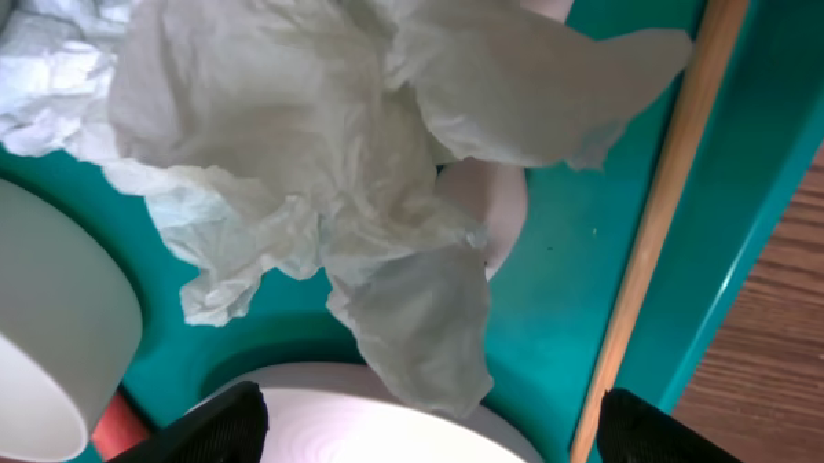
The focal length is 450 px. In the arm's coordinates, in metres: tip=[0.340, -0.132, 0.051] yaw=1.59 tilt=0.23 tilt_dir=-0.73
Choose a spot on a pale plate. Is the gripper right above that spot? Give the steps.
Pale plate: at (391, 440)
Going straight down, the gripper lands at: (436, 369)
Gap right in the image ≈ -0.027 m
Gap up in the image ≈ -0.111 m
Image right, in the arm's axes = (cos(yaw), sin(yaw)) = (cos(1.59), sin(1.59)) = (-0.019, 1.000)
Image up, in the arm's axes = (-sin(yaw), cos(yaw)) = (-1.000, -0.019)
Move = gap right × image right + gap up × image up = -0.027 × (-0.019, 1.000) + (-0.111) × (-1.000, -0.019) = (0.112, -0.025) m
Goal = tip + move = (0.340, -0.132) + (0.112, -0.025) = (0.452, -0.157) m
Distance to move = √(0.112² + (-0.025)²) = 0.115 m
Lined up (within 0.02 m)? 0.115 ≥ 0.02, so no
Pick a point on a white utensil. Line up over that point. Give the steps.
White utensil: at (500, 219)
Going straight down, the gripper lands at: (436, 369)
Gap right in the image ≈ 0.011 m
Gap up in the image ≈ 0.022 m
Image right, in the arm's axes = (cos(yaw), sin(yaw)) = (cos(1.59), sin(1.59)) = (-0.019, 1.000)
Image up, in the arm's axes = (-sin(yaw), cos(yaw)) = (-1.000, -0.019)
Move = gap right × image right + gap up × image up = 0.011 × (-0.019, 1.000) + 0.022 × (-1.000, -0.019) = (-0.022, 0.011) m
Goal = tip + move = (0.340, -0.132) + (-0.022, 0.011) = (0.318, -0.121) m
Distance to move = √((-0.022)² + 0.011²) = 0.025 m
Lined up to begin with (within 0.02 m)? 0.025 ≥ 0.02, so no
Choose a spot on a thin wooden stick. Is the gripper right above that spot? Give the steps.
Thin wooden stick: at (658, 235)
Going straight down, the gripper lands at: (436, 369)
Gap right in the image ≈ 0.053 m
Gap up in the image ≈ 0.017 m
Image right, in the arm's axes = (cos(yaw), sin(yaw)) = (cos(1.59), sin(1.59)) = (-0.019, 1.000)
Image up, in the arm's axes = (-sin(yaw), cos(yaw)) = (-1.000, -0.019)
Move = gap right × image right + gap up × image up = 0.053 × (-0.019, 1.000) + 0.017 × (-1.000, -0.019) = (-0.018, 0.053) m
Goal = tip + move = (0.340, -0.132) + (-0.018, 0.053) = (0.322, -0.079) m
Distance to move = √((-0.018)² + 0.053²) = 0.056 m
Lined up (within 0.02 m)? 0.056 ≥ 0.02, so no
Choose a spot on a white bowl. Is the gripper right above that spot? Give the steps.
White bowl: at (48, 359)
Going straight down, the gripper lands at: (436, 369)
Gap right in the image ≈ -0.111 m
Gap up in the image ≈ -0.018 m, after correcting for the viewing angle (in raw pixels, the point is above the landing spot)
Image right, in the arm's axes = (cos(yaw), sin(yaw)) = (cos(1.59), sin(1.59)) = (-0.019, 1.000)
Image up, in the arm's axes = (-sin(yaw), cos(yaw)) = (-1.000, -0.019)
Move = gap right × image right + gap up × image up = -0.111 × (-0.019, 1.000) + (-0.018) × (-1.000, -0.019) = (0.020, -0.111) m
Goal = tip + move = (0.340, -0.132) + (0.020, -0.111) = (0.360, -0.243) m
Distance to move = √(0.020² + (-0.111)²) = 0.113 m
Lined up (within 0.02 m)? 0.113 ≥ 0.02, so no
